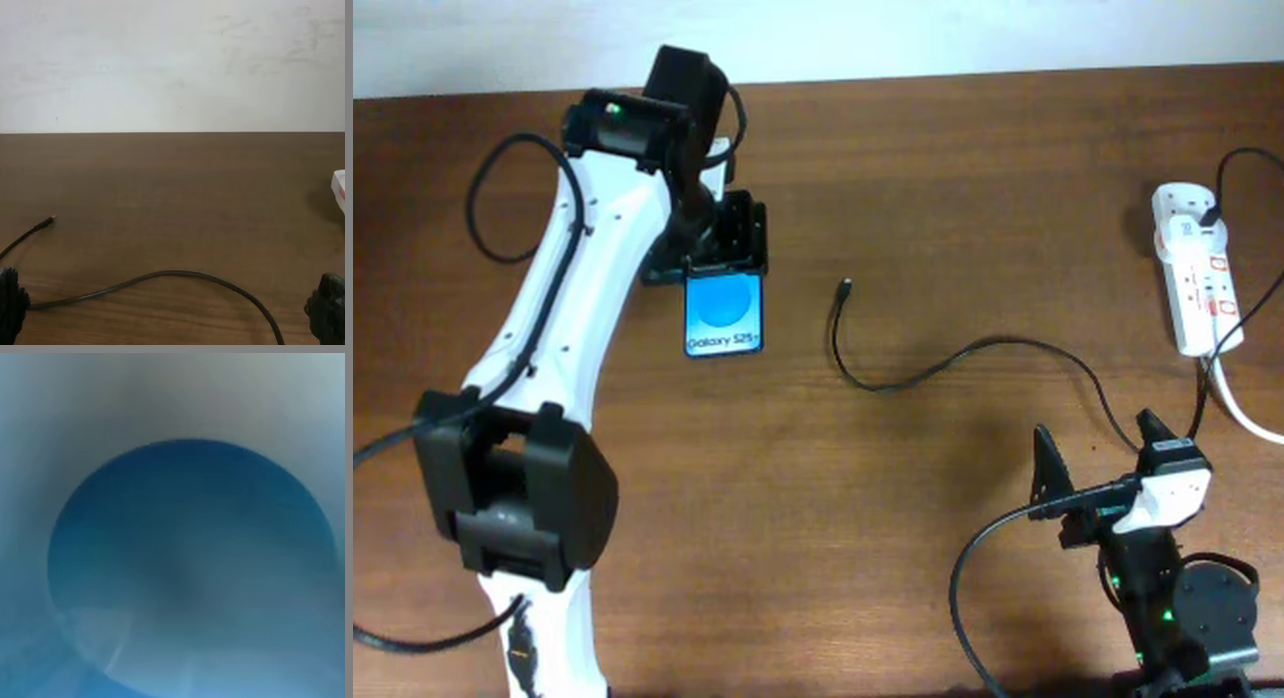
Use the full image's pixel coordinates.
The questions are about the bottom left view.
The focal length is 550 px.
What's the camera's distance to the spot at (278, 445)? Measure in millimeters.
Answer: About 77 millimetres
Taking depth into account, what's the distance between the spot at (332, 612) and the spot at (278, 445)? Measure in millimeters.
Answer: About 29 millimetres
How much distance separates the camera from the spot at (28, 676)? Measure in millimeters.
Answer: About 95 millimetres
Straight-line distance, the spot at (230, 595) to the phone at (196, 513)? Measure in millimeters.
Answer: About 15 millimetres
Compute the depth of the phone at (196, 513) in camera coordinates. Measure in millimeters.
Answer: About 82 millimetres
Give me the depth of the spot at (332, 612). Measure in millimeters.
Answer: About 87 millimetres
